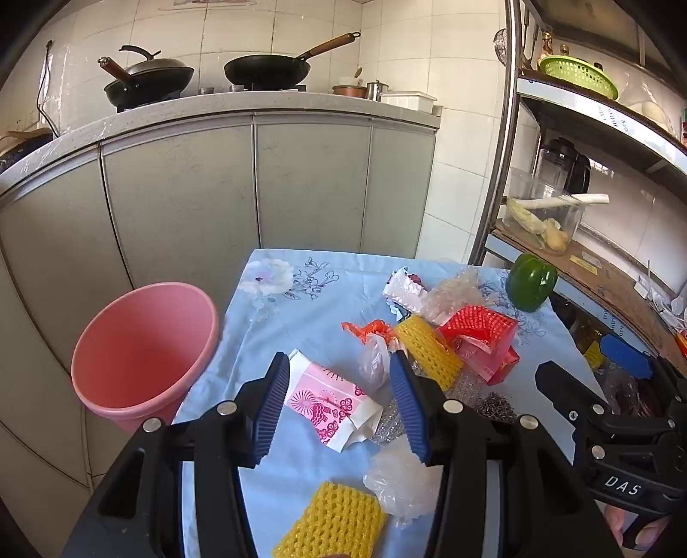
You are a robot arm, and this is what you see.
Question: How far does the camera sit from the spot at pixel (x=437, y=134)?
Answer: 92.3 cm.

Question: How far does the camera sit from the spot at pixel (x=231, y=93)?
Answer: 44.7 cm.

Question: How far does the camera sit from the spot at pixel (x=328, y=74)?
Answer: 101.7 cm.

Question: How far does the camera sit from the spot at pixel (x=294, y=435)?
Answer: 19.8 cm.

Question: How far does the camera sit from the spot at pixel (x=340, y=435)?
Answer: 18.1 cm.

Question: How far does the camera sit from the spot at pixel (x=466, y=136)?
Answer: 82.5 cm.

